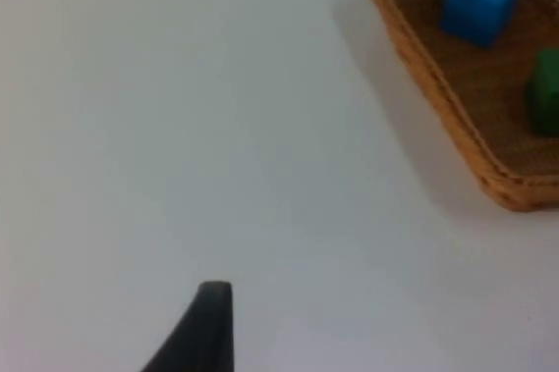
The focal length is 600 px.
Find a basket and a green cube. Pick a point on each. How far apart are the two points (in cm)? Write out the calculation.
Basket: at (473, 85), depth ≈ 52.9 cm
Green cube: at (542, 88), depth ≈ 46.4 cm
Difference in the image plane ≈ 3.1 cm
Depth difference = 52.9 - 46.4 = 6.5 cm
Straight-line distance = sqrt(difference in the image plane^2 + depth difference^2) = sqrt(3.1^2 + 6.5^2) = 7.2 cm
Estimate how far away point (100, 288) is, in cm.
44.2
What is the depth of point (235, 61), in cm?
58.9
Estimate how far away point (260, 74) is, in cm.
57.4
